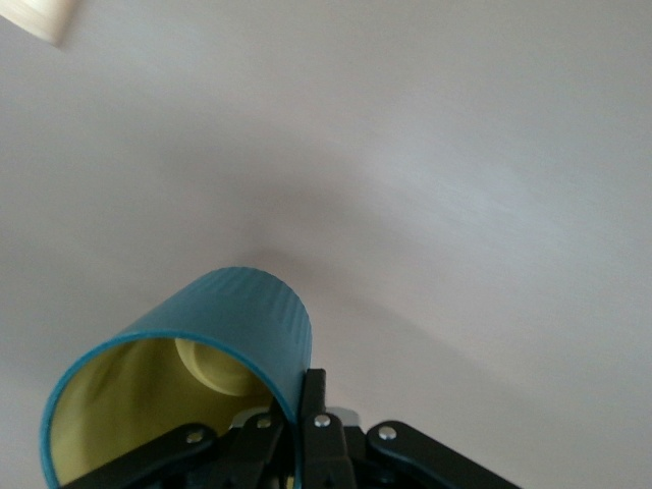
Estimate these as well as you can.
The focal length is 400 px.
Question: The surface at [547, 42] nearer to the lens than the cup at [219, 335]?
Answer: no

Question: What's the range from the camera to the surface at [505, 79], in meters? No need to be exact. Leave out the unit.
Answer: 0.26

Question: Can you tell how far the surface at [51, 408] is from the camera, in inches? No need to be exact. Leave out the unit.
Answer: 5

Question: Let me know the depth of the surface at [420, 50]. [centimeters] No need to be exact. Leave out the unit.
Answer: 27

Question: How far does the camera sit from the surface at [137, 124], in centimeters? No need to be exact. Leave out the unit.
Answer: 30

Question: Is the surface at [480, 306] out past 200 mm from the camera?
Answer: yes

